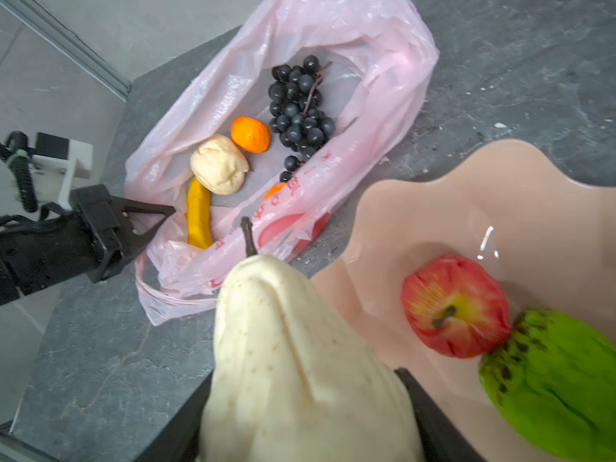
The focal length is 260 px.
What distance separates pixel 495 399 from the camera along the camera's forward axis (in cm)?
15.3

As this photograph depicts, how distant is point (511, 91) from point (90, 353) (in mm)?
634

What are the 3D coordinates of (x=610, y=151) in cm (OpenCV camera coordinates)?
(24.7, -6.0, 20.7)

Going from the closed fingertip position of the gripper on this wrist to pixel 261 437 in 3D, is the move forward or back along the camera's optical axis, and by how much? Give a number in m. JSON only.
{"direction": "back", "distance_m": 0.039}

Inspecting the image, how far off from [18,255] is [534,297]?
42.0cm

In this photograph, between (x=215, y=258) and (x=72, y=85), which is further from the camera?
(x=72, y=85)

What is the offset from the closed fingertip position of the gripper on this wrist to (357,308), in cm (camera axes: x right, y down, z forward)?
(4.0, 1.1, 12.4)

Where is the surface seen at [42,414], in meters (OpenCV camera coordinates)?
(-0.407, 0.264, 0.402)

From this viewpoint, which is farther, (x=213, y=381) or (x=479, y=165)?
(x=479, y=165)

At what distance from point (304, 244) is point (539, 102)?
0.26 meters

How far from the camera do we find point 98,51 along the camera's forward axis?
2.063ft

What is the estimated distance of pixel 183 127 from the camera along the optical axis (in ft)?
0.99

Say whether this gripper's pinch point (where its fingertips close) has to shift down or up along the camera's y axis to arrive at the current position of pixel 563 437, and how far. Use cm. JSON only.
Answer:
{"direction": "down", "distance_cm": 4.6}

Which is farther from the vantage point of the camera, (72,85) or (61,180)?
(72,85)

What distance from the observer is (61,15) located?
1.847ft

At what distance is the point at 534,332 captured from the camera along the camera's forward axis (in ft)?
0.47

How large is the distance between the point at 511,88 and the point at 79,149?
46.2 centimetres

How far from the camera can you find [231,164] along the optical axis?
0.33 metres

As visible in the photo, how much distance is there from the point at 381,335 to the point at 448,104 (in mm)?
239

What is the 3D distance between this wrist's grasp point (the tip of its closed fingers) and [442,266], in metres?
0.12

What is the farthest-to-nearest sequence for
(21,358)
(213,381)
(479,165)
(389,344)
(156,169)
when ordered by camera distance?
1. (21,358)
2. (156,169)
3. (389,344)
4. (479,165)
5. (213,381)

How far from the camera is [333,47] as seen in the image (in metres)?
0.27

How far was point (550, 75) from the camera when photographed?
0.24 metres

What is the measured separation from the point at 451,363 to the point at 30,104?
84.0 centimetres

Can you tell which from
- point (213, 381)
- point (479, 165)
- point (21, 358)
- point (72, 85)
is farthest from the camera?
point (72, 85)

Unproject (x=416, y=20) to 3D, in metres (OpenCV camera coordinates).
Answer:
(0.087, -0.158, 0.206)

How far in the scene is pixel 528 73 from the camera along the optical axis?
0.832ft
